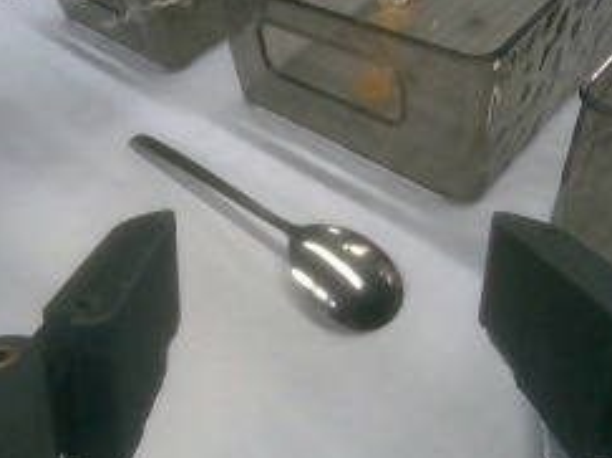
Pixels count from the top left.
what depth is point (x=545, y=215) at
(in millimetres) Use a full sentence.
From the viewpoint of this photo, point (x=545, y=215) is 235 millimetres away.
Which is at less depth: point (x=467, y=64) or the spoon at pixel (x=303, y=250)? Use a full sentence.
Between point (x=467, y=64) and the spoon at pixel (x=303, y=250), the lens is nearest to point (x=467, y=64).
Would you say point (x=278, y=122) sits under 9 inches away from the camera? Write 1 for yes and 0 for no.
0
